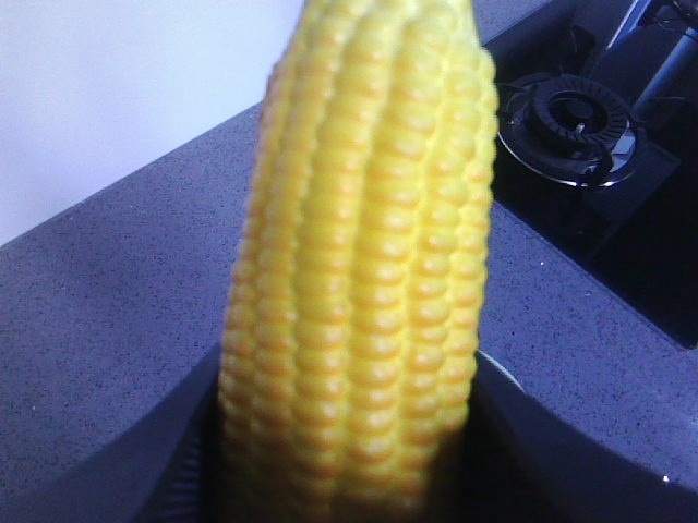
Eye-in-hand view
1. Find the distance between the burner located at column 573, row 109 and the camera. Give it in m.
Maybe 0.620 m.
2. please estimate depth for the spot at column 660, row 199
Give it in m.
0.598 m from the camera.
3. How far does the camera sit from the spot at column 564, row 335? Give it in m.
Maybe 0.505 m.
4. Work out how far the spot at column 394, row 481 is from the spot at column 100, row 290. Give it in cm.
It comes to 47.8 cm.
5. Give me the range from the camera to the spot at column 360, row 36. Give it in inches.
I'd say 3.3 in.
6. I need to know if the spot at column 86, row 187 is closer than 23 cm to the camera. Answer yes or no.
No.
